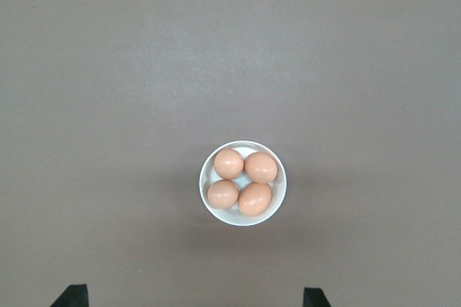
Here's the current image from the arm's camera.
- Which of the egg at <255, 198> or the bowl at <232, 217> would throw a shadow covering less area if both stood equally far from a single light?
= the egg
- If you wanted to hide one of these under the other, which would go on top, the egg at <255, 198> or the bowl at <232, 217>?
= the bowl
